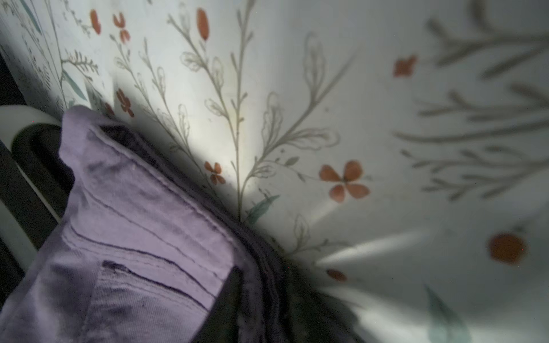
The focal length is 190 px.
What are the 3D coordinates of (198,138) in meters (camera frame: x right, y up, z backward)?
(-0.032, 0.013, -0.093)

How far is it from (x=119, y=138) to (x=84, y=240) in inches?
2.79

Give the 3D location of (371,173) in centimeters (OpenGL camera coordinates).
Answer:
(2.9, -0.2, -5.3)

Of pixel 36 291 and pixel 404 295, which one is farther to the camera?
pixel 36 291

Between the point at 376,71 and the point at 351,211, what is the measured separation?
0.04 metres

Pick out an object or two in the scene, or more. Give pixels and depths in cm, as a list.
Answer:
- folds (133, 223): 11.2 cm

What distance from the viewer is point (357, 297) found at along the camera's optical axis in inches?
3.06

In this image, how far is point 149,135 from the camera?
0.400 ft

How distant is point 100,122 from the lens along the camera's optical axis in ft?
0.38

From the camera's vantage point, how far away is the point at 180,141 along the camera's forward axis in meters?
0.10

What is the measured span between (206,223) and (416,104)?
92mm

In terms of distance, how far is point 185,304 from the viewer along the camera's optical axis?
12.1cm

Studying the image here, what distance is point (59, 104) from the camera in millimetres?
224

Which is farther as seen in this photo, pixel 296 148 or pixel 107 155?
pixel 107 155

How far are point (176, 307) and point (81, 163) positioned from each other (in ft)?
0.34

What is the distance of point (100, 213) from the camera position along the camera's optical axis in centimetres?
11.7

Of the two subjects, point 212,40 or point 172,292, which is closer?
point 212,40

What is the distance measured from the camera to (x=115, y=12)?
3.42 inches
